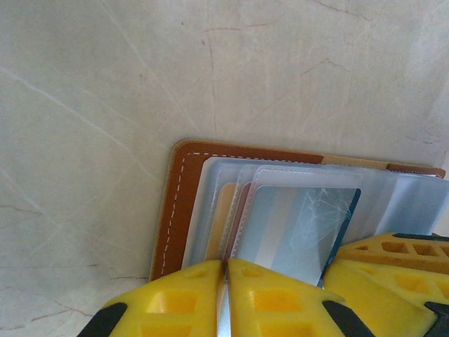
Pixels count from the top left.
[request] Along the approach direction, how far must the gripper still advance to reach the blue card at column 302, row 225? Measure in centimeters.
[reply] 1.7 centimeters
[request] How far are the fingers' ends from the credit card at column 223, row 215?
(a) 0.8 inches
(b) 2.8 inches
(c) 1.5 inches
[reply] (a) 0.8 inches
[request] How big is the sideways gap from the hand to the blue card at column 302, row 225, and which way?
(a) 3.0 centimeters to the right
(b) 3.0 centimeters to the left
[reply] (a) 3.0 centimeters to the right
